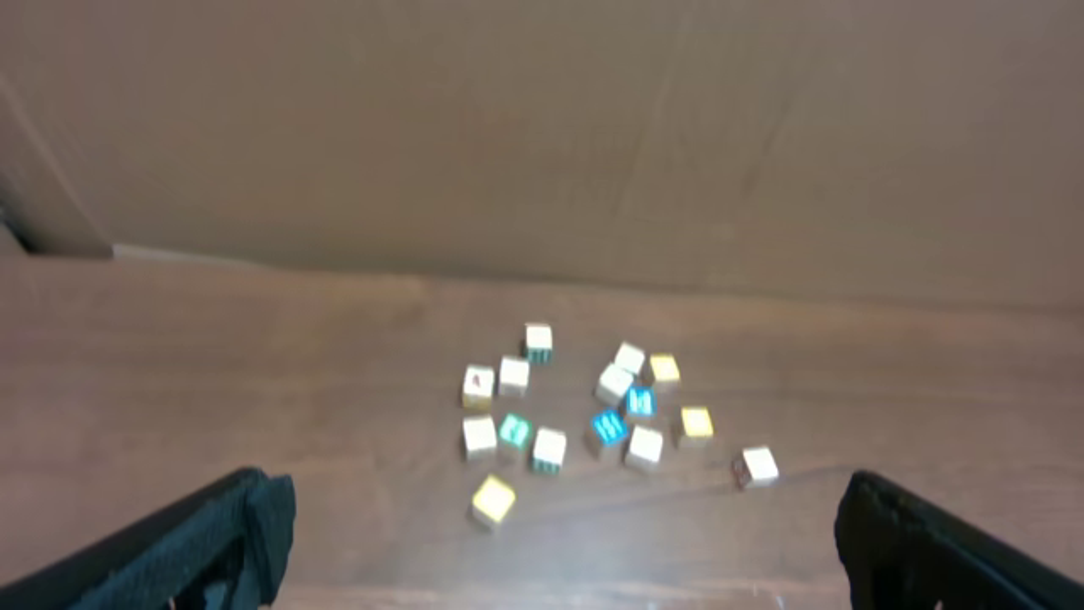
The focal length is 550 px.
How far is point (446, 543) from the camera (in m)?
0.514
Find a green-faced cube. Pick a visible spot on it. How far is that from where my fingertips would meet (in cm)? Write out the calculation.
Where the fingertips would meet: pixel (538, 500), depth: about 9.5 cm
Green-faced cube: pixel (547, 456), depth: about 55.4 cm
Forward = object depth - fingertip depth = 55.4 - 9.5 = 45.9 cm
Right of the fingertips: about 0.5 cm
Down from the fingertips: about 11.8 cm
Straight-line distance = sqrt(forward^2 + right^2 + down^2) = sqrt(45.9^2 + 0.5^2 + 11.8^2) = 47.4 cm
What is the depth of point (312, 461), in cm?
54.7
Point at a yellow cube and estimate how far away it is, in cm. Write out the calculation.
Position in the image: (495, 497)
Opposite edges: (480, 520), (504, 483)
Size in pixels = sqrt((504 - 480)^2 + (520 - 483)^2) = 44 px
Real size: about 4.0 cm
Distance = focal length * real size / size in pixels = 550 * 4.0 / 44 = 50.0 cm
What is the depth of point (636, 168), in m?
0.619
